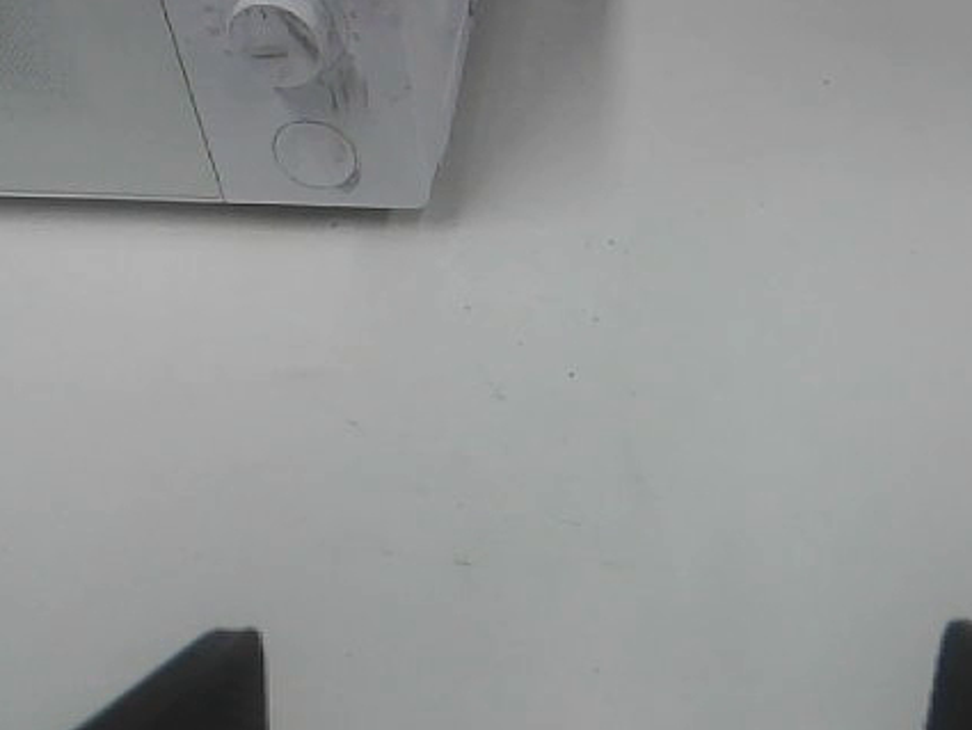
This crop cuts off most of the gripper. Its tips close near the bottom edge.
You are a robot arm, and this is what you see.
**Question:** What's the distance to the round button located at <312, 152> from the camera position, in millimetres? Digits only.
**Answer:** 496

**Question:** Are the gripper and the round button located at <312, 152> aligned to within 50mm? Return a boolean.
**Answer:** false

**Question:** How far ahead along the tool axis is the microwave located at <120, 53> from the TCP, in millimetres? Digits only.
**Answer:** 387

**Question:** So is the dial located at <282, 26> left of the fingers, or right of them?
**Answer:** left

**Question:** how much to nudge the hand left or right for the microwave
Measure in millimetres. Digits only. Positive means right.
**Answer:** -184

**Question:** 200mm forward along the gripper axis — would that still leave it short of the dial located at <282, 26>? Return a boolean.
**Answer:** true

